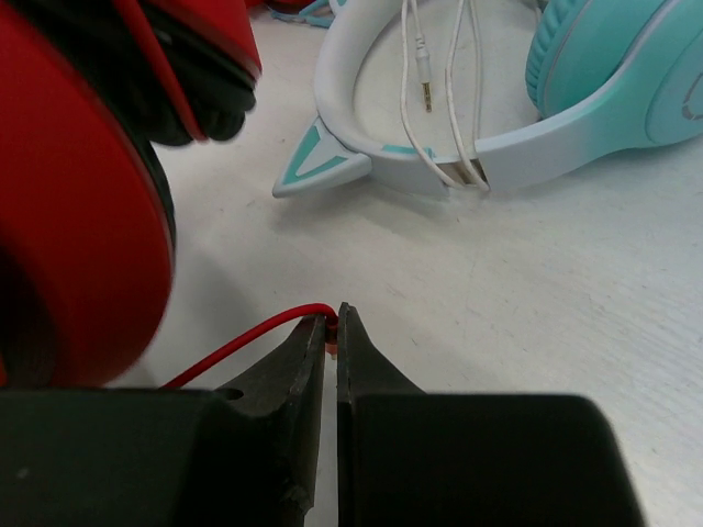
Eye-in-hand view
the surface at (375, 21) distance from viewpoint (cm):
26
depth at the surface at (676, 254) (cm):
16
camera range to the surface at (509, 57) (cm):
23
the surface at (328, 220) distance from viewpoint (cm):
22
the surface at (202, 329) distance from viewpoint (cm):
21
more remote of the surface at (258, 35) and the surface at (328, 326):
surface at (258, 35)
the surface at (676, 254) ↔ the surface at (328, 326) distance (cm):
14
